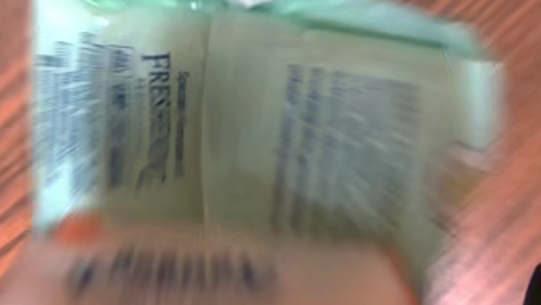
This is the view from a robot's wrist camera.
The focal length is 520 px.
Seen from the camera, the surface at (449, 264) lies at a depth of 20.6 cm.
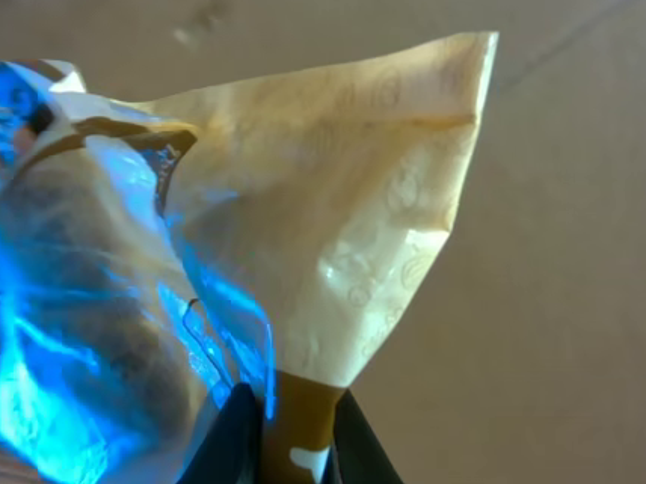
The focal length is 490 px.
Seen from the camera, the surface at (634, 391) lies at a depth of 37.2 cm.
